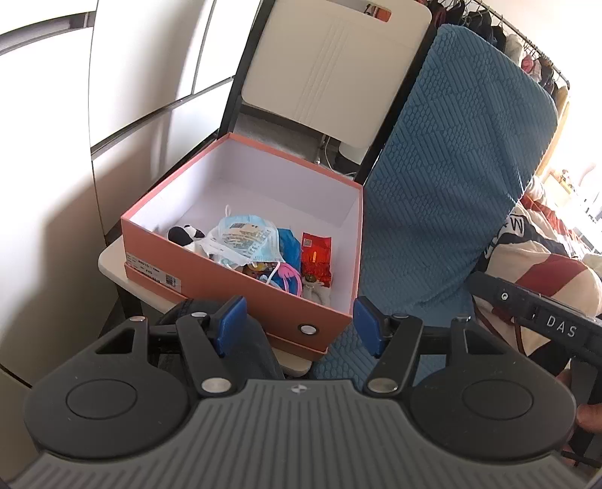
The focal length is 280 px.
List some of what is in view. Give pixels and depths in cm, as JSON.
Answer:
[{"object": "light blue face mask", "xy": [248, 235], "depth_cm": 40.8}, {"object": "black-and-white plush toy", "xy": [184, 235], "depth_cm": 36.0}, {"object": "pale chair seat", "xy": [113, 263], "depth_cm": 37.3}, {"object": "orange box", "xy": [211, 263], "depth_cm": 30.7}, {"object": "red packet", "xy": [316, 256], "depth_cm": 51.6}]

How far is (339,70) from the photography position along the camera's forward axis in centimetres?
48.5

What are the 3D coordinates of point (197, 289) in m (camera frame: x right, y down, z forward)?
(-0.132, 0.063, 0.341)

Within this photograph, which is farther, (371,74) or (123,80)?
(371,74)

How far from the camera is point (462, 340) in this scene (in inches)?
2.99

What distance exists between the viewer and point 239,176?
617 mm

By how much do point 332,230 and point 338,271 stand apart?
0.568 feet

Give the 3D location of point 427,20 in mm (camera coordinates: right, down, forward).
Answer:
(243, -423, 380)

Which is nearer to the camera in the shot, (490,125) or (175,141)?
(490,125)

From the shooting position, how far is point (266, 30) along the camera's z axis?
465mm

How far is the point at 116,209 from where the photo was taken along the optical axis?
0.523 meters

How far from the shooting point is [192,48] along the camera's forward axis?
52.1cm

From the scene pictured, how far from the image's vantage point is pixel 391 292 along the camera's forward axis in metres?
0.546

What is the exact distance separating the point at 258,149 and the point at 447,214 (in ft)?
1.431

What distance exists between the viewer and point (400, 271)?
59.2 cm

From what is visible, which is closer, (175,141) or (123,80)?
(123,80)

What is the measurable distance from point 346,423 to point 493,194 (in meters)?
0.655

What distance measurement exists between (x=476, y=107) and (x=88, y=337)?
98.6cm
